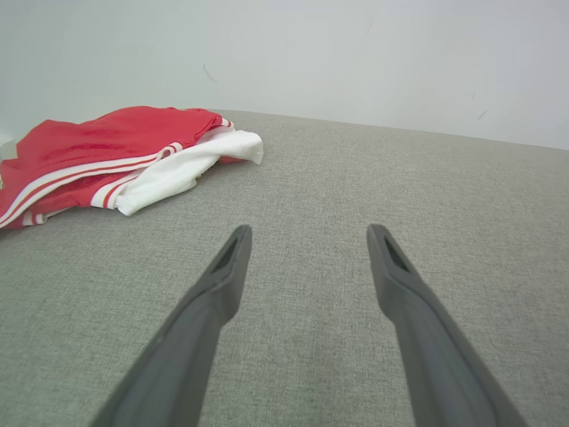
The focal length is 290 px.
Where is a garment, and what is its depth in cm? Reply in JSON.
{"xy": [83, 161], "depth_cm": 22.6}
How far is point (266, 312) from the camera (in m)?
0.173
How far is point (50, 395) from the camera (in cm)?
13.8
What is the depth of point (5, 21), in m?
0.553
